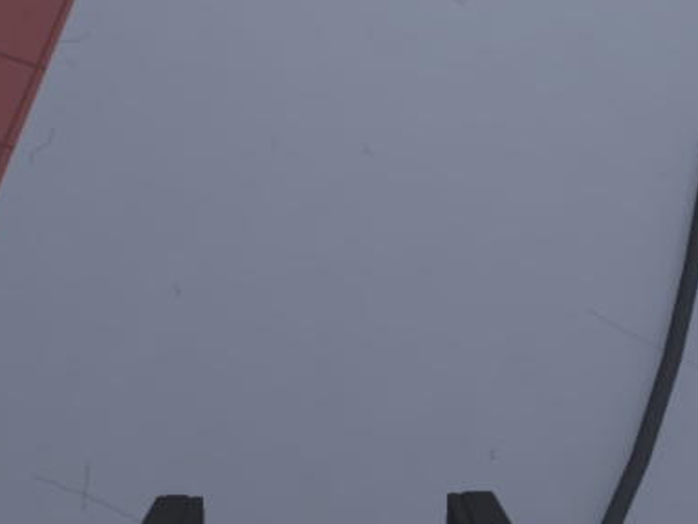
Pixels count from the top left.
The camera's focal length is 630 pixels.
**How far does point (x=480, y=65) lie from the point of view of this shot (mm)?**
161 mm

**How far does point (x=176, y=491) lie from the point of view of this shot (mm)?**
141 mm

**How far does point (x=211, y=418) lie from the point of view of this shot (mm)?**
144 mm

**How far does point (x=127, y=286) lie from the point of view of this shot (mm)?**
146 mm

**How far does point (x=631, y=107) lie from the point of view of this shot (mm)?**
163 mm

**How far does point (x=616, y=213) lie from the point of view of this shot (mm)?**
159 mm

